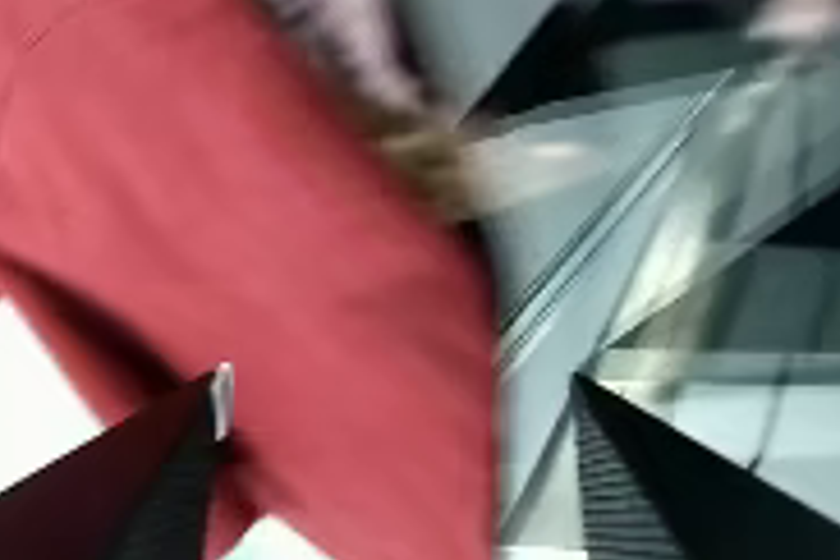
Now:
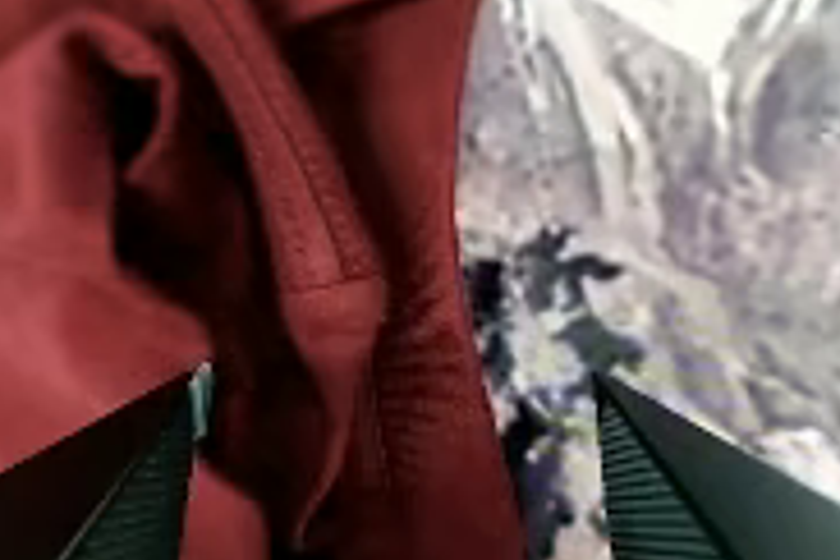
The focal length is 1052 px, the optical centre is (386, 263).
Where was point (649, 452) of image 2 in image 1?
on the gripper
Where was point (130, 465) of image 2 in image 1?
on the gripper
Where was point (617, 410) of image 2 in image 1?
on the gripper
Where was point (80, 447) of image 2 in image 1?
on the gripper
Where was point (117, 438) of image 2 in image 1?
on the gripper
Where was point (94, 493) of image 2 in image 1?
on the gripper
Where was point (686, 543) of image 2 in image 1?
on the gripper
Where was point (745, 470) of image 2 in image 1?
on the gripper
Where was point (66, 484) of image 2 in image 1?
on the gripper
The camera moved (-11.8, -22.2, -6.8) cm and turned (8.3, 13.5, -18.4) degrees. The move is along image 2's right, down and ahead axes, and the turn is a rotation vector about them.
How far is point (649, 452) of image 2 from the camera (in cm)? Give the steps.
Same point in image 1: it moves with the camera, so can't triangulate
Depth ≈ 16.4 cm
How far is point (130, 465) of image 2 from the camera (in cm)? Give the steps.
Same point in image 1: it moves with the camera, so can't triangulate
Depth ≈ 15.5 cm
